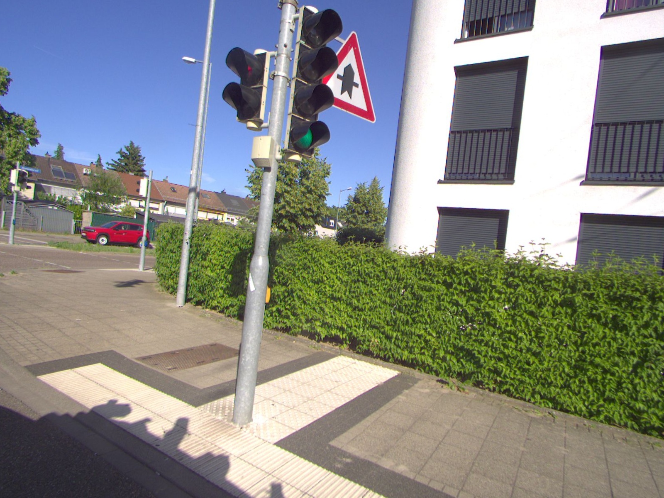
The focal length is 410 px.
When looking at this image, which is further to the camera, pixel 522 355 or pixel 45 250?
pixel 45 250

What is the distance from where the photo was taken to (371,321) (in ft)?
18.1

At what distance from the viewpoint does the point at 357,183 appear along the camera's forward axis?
102 ft

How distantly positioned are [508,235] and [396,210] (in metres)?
2.55

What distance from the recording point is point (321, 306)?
19.6 ft

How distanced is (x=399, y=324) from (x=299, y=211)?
53.3 feet

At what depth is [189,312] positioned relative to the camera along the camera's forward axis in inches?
282

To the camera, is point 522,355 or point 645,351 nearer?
point 645,351

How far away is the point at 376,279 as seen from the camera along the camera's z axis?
18.0 feet

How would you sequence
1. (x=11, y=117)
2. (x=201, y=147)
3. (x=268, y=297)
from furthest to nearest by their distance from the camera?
(x=11, y=117), (x=201, y=147), (x=268, y=297)

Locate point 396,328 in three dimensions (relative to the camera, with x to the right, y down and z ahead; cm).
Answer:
(85, 101, 536)

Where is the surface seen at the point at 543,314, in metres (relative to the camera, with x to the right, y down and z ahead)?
(2.27, 0.68, 4.37)

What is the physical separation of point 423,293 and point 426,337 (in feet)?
1.77

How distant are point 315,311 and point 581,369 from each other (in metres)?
3.41

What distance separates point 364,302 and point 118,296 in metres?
5.01

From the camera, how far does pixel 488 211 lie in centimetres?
822

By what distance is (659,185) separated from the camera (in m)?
6.64

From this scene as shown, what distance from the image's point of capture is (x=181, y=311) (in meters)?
7.11

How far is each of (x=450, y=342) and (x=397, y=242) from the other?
4315 mm

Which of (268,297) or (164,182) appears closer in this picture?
(268,297)

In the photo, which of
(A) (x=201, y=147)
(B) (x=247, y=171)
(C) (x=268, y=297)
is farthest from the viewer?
(B) (x=247, y=171)

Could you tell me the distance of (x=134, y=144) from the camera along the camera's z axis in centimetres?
7702

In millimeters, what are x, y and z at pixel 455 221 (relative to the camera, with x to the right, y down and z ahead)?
(2605, -553, 8603)
